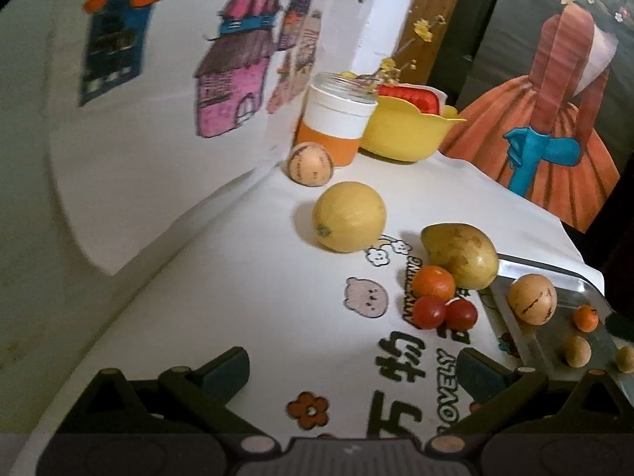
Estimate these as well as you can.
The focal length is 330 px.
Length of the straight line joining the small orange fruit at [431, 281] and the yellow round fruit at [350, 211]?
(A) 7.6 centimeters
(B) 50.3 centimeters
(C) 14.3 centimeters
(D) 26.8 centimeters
A
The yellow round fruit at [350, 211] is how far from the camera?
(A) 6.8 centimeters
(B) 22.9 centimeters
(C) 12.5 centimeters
B
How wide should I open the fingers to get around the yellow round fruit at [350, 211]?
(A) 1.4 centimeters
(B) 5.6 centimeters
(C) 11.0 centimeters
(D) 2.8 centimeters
B
